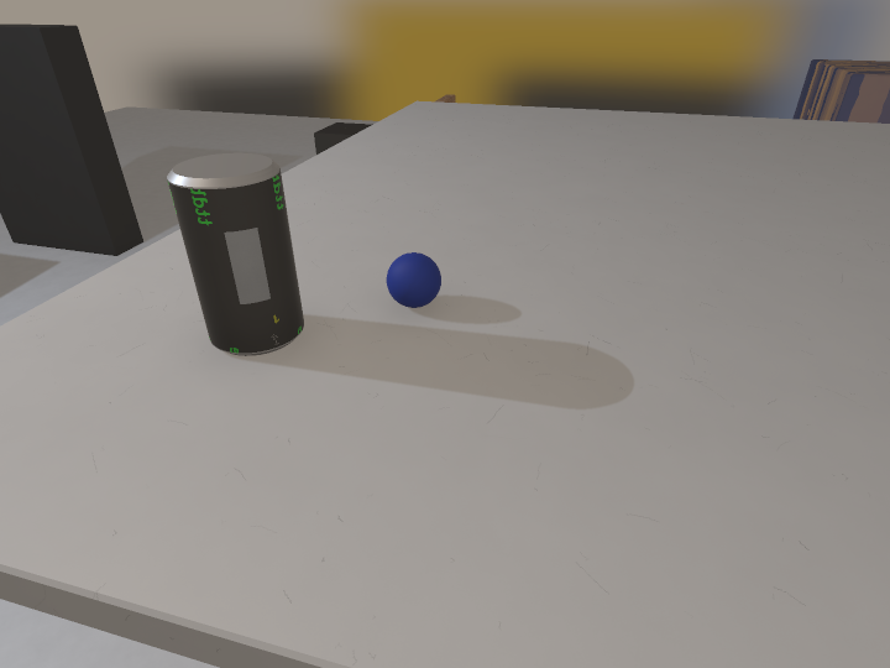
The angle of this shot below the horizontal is 32°.
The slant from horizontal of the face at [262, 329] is 90°.
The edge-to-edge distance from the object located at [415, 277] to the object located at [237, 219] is 6.6 cm.
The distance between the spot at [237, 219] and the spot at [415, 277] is 13.3 cm.
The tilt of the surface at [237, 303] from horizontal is 90°.
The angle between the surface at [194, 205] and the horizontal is 90°.
